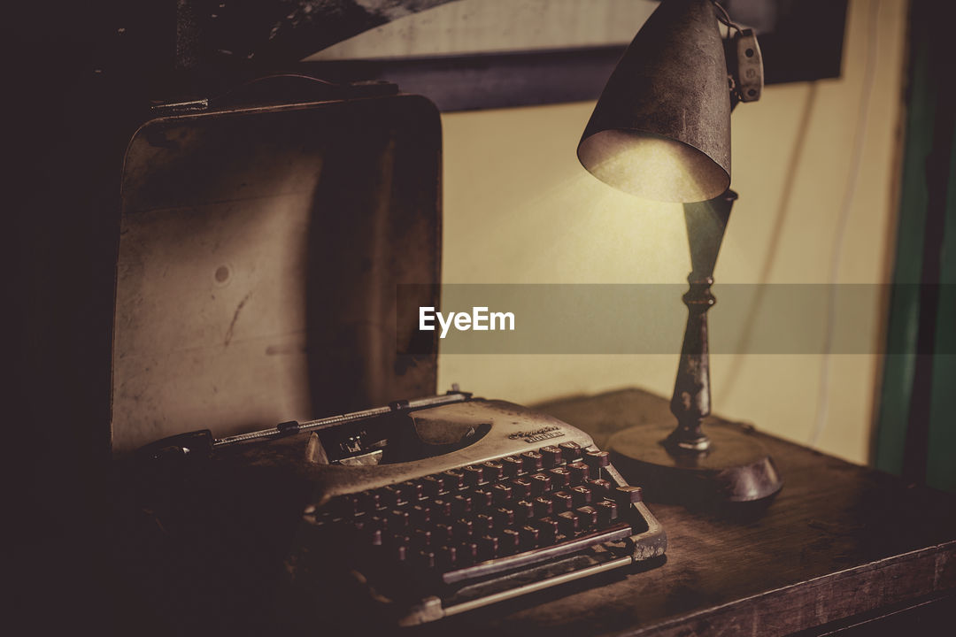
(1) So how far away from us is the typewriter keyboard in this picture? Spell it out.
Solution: seventy-three centimetres
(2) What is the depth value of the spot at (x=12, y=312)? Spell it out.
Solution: eighty-one centimetres
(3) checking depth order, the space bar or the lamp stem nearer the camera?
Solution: the space bar
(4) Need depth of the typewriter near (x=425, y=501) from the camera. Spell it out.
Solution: seventy-three centimetres
